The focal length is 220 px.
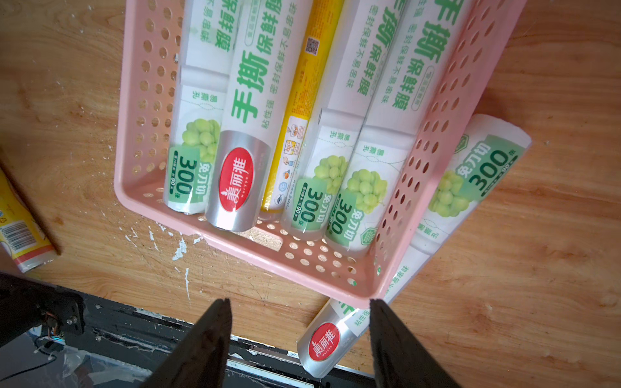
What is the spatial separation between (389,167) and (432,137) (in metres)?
0.038

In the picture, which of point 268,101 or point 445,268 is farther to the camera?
point 445,268

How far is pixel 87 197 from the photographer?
12.52 inches

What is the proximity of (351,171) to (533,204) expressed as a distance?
188mm

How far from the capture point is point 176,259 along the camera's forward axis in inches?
12.36

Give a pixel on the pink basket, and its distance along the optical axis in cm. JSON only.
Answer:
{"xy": [235, 245], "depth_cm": 19.1}

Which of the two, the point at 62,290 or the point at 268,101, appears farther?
the point at 62,290

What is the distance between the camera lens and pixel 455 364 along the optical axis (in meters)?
0.270

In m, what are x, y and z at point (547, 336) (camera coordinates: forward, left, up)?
(0.242, -0.271, -0.152)

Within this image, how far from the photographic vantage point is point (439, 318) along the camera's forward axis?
0.261 meters

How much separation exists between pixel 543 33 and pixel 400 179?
16.5 cm

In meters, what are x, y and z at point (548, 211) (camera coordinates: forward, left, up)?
(0.215, -0.242, -0.020)

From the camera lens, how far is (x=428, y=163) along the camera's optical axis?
0.160 meters

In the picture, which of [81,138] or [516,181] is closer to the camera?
[516,181]

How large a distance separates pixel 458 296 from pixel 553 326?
0.099m

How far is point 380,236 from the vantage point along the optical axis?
0.209 m

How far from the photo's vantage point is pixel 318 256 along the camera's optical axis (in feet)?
0.702

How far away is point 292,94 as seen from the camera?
193mm
